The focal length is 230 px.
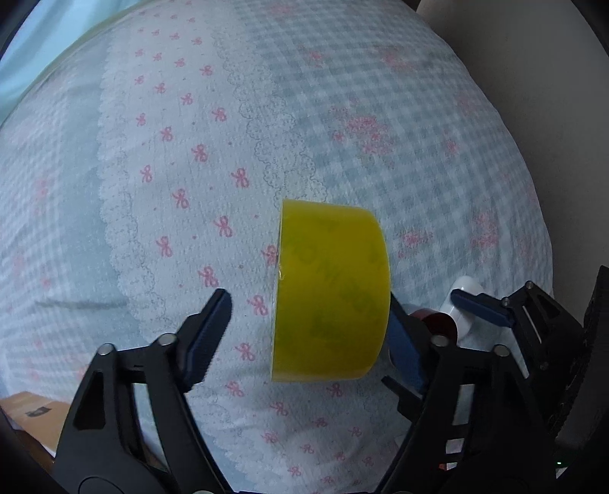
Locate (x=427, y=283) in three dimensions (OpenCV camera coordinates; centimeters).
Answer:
(10.1, 4.2, 17.1)

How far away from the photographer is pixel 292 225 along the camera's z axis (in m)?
0.086

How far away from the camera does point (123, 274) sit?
0.458ft

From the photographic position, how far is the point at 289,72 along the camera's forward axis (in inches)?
6.96

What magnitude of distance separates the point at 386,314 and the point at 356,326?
0.012 metres

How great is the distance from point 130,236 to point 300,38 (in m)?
0.247

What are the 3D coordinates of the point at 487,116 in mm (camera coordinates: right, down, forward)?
(248, -158, 216)

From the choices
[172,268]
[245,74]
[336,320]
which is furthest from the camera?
[245,74]

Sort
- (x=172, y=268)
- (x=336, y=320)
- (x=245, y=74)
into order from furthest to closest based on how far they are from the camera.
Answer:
(x=245, y=74) → (x=172, y=268) → (x=336, y=320)

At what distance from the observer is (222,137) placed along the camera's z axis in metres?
0.162

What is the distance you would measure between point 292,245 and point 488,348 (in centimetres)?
24.9

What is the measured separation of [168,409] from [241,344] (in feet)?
0.372

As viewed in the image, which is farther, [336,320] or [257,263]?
[257,263]

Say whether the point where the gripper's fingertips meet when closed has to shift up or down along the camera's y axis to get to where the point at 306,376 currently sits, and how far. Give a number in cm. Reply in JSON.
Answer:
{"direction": "down", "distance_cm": 2.5}

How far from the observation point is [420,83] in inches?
7.73

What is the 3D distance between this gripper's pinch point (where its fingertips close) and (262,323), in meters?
0.047

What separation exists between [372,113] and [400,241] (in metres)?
0.113

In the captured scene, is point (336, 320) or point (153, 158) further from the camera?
point (153, 158)

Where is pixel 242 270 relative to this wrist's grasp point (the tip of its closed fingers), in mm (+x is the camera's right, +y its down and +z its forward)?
(-43, -9, 25)

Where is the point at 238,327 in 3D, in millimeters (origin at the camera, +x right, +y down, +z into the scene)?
(-47, 67, 150)

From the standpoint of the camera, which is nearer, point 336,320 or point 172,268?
point 336,320

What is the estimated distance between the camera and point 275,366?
0.078 m

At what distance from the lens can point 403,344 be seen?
79 millimetres

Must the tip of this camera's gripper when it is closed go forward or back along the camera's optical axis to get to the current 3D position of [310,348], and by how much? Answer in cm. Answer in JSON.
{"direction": "back", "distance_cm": 5.5}

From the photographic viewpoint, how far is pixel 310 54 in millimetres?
183

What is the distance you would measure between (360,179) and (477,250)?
0.444ft

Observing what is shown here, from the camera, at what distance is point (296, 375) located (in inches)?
3.26
